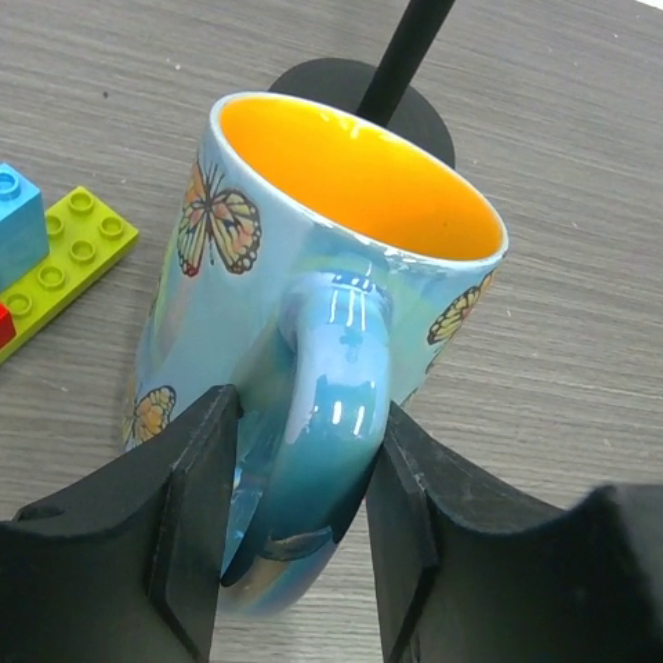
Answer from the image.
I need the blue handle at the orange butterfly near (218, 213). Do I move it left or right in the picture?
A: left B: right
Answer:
A: left
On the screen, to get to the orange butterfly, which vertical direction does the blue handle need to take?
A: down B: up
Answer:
B: up
